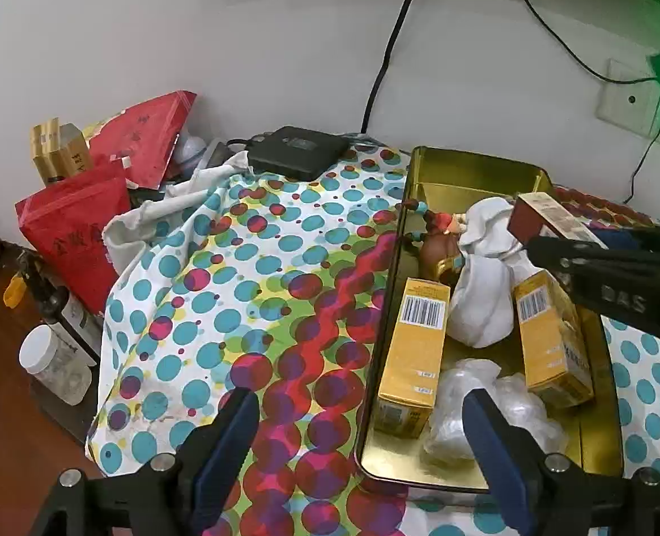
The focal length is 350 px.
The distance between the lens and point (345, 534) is 15.7 cm.
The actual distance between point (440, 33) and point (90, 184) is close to 43.2 cm.
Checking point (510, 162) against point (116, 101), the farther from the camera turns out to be point (116, 101).
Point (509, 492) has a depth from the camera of 6.3 cm.
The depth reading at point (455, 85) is 36.9 cm.
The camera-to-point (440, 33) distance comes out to 32.8 cm.
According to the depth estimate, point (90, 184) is 31.6 cm from the camera.
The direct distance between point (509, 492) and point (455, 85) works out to 43.0 cm.
